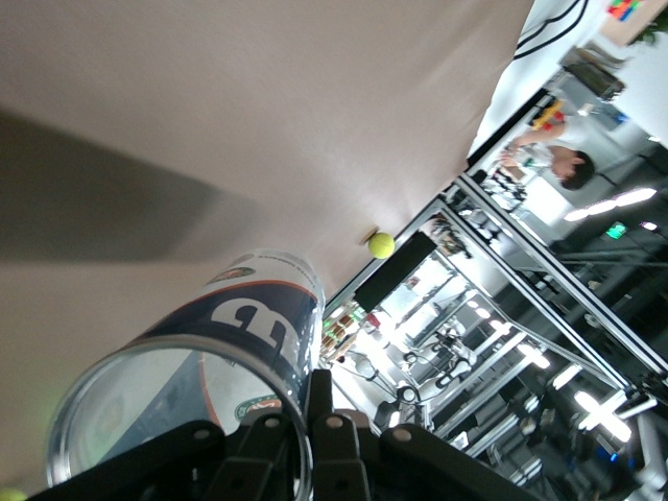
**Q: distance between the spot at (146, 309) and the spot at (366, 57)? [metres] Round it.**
0.29m

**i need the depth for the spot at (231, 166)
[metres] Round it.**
0.28m

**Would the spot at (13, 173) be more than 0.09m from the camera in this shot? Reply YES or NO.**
YES

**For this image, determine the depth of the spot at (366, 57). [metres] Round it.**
0.30m

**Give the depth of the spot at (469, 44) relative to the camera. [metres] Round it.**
0.45m

